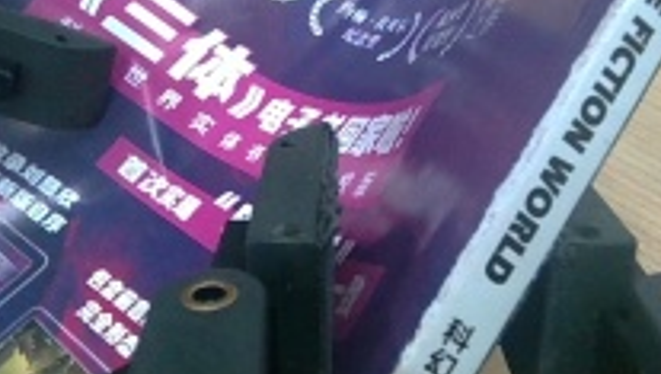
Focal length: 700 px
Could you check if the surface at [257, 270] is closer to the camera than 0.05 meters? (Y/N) N
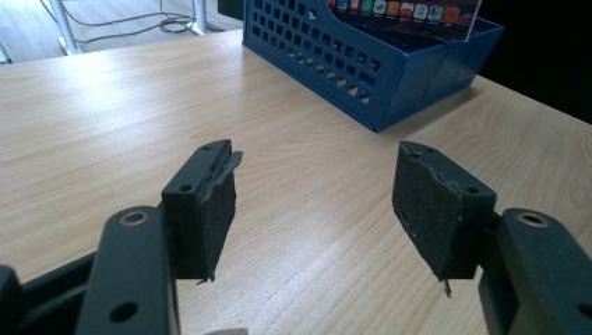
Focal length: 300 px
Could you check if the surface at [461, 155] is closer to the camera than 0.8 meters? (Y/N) Y
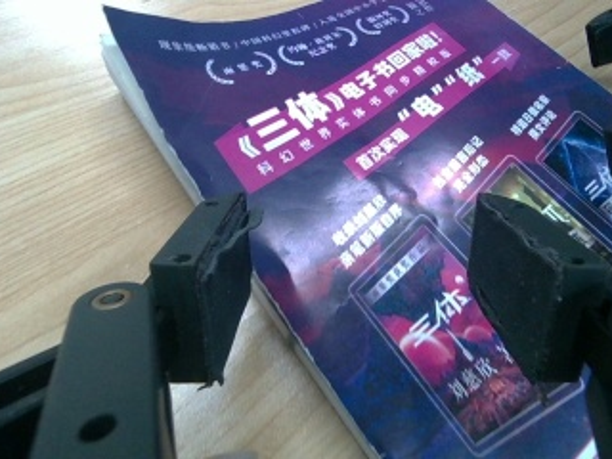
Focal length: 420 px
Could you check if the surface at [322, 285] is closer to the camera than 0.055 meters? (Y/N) N
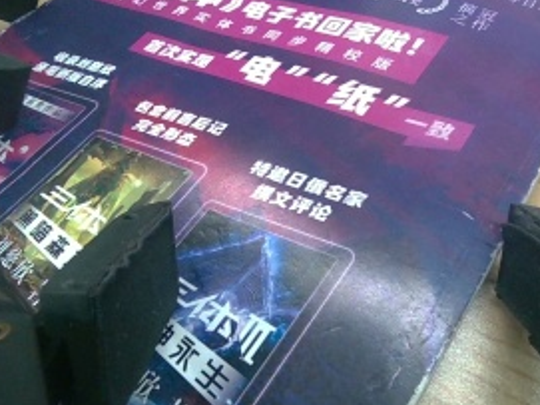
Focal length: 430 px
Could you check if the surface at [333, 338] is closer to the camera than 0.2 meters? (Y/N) Y
